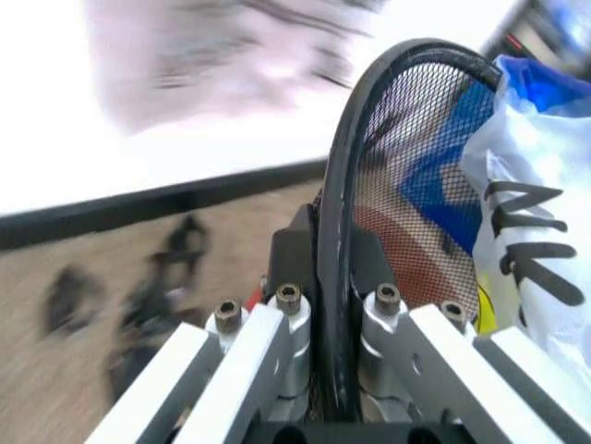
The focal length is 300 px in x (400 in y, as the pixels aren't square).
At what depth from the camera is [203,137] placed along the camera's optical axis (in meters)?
0.39

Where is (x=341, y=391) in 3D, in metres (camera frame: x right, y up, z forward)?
(0.014, -0.037, 0.089)

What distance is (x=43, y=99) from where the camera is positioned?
266mm

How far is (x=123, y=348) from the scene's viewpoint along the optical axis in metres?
0.36

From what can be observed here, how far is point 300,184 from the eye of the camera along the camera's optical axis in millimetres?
584

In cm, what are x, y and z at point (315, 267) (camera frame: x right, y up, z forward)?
(0.7, -1.1, 10.1)

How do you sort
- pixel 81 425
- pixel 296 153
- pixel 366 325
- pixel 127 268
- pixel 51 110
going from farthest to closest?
pixel 296 153
pixel 127 268
pixel 81 425
pixel 51 110
pixel 366 325

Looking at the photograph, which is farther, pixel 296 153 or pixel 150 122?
pixel 296 153

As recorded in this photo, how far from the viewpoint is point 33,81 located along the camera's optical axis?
0.827 feet

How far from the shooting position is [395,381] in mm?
88

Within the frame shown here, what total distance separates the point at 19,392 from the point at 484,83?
1.534 feet

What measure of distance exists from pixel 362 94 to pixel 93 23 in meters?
0.18

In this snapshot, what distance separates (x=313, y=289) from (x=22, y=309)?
40.5cm

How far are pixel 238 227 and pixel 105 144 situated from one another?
0.22 m

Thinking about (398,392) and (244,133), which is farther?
(244,133)

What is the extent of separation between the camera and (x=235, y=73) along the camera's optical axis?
29.7cm

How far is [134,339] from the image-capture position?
37.2 cm

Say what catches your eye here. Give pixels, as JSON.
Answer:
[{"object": "bag", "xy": [531, 240]}, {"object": "trash bin", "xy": [406, 185]}]
